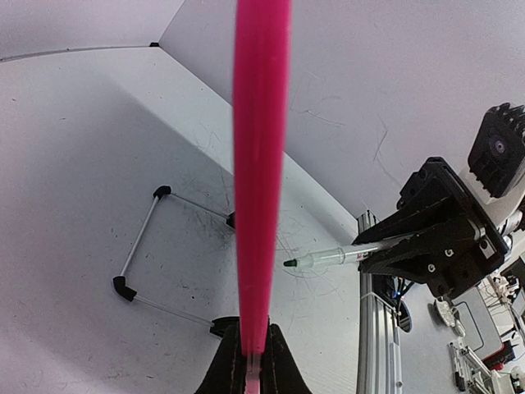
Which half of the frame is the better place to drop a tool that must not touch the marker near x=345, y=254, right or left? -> left
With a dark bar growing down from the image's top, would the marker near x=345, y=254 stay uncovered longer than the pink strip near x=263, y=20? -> yes
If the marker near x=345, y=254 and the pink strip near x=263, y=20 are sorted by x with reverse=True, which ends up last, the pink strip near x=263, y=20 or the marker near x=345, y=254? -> the pink strip
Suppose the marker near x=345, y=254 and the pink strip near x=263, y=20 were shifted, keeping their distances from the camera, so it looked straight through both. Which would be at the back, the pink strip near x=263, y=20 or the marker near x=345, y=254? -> the marker
